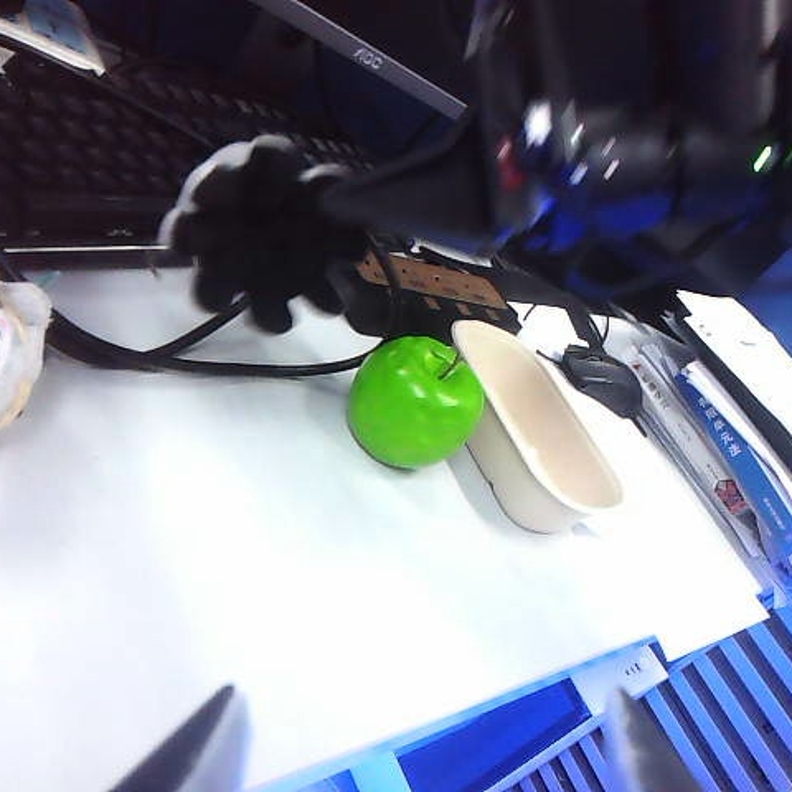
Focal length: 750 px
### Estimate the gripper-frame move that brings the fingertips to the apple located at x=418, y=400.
3.9 centimetres left, 13.3 centimetres down and 31.7 centimetres forward.

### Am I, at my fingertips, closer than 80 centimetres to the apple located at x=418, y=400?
Yes.

